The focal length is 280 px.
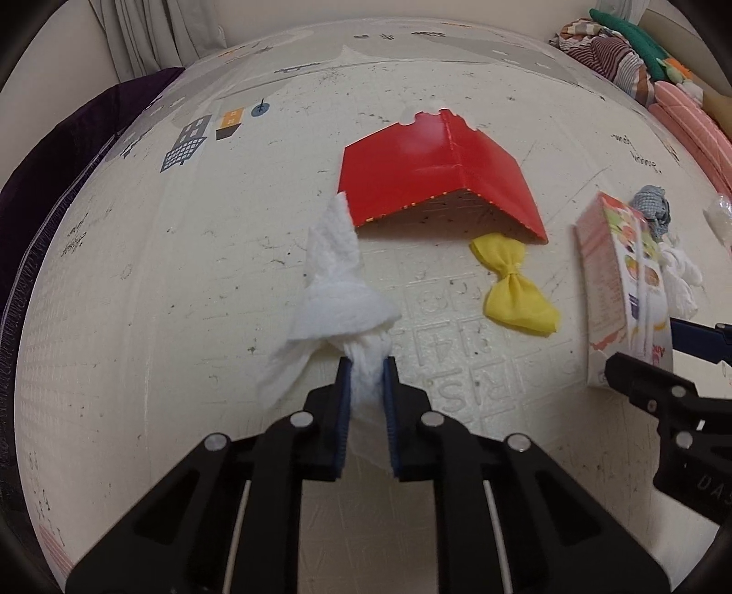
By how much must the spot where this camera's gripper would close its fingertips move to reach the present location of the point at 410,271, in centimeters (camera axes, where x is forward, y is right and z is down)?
(2.2, 2.4, -4.9)

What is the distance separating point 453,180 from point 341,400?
0.368 ft

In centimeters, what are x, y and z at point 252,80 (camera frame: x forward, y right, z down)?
(30.0, -17.3, -32.4)

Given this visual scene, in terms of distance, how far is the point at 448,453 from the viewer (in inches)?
2.48

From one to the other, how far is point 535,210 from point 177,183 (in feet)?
0.99

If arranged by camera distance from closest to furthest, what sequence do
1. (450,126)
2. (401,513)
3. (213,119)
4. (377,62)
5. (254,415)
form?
1. (401,513)
2. (254,415)
3. (450,126)
4. (213,119)
5. (377,62)

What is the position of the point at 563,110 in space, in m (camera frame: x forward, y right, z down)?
(0.235, 0.255, -0.243)

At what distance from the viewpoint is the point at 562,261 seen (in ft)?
0.49

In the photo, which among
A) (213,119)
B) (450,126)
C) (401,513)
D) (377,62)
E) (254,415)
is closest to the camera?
(401,513)

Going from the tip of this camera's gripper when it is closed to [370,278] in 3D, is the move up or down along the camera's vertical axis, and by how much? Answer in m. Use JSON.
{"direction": "up", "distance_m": 0.045}

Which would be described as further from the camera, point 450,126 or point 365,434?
point 450,126

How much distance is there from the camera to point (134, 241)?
7.03 inches

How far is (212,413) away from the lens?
12.2 centimetres

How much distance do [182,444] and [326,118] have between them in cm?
28.0

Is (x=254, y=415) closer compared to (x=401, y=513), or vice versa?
(x=401, y=513)

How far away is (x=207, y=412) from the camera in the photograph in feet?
0.40

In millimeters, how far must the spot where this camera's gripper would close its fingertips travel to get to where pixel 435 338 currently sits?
37

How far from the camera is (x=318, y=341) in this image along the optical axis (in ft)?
0.42

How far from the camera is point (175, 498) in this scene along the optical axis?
0.04 metres

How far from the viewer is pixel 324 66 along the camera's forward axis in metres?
0.30

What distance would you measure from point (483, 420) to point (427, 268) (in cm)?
8.6

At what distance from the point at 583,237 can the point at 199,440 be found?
26.9cm

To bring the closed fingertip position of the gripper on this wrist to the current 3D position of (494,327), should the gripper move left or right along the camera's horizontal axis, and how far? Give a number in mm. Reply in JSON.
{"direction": "right", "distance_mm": 67}

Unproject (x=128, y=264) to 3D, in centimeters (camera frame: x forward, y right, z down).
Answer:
(16.7, -19.7, -2.6)

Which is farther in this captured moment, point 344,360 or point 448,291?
point 448,291

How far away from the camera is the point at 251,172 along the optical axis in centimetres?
19.7

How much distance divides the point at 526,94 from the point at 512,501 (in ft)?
1.29
